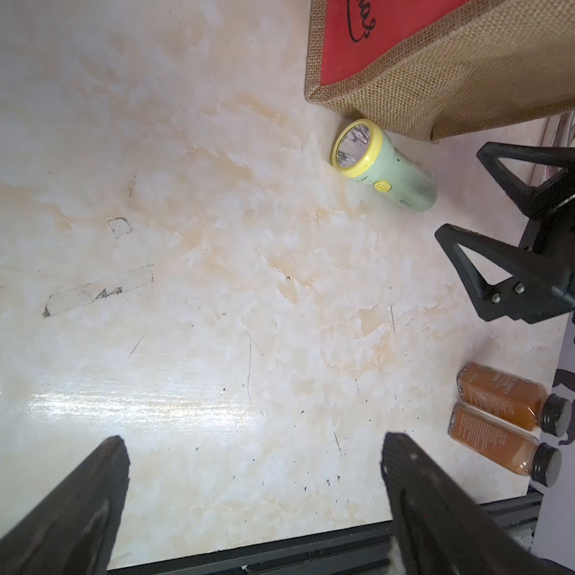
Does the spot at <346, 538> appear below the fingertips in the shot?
yes
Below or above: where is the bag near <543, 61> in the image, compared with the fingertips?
above
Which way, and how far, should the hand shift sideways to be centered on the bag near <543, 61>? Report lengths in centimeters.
right by 19.7 centimetres
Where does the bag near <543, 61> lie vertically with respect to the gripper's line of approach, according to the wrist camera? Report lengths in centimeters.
up by 11.2 centimetres
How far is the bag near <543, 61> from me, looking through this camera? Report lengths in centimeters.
21.6 centimetres
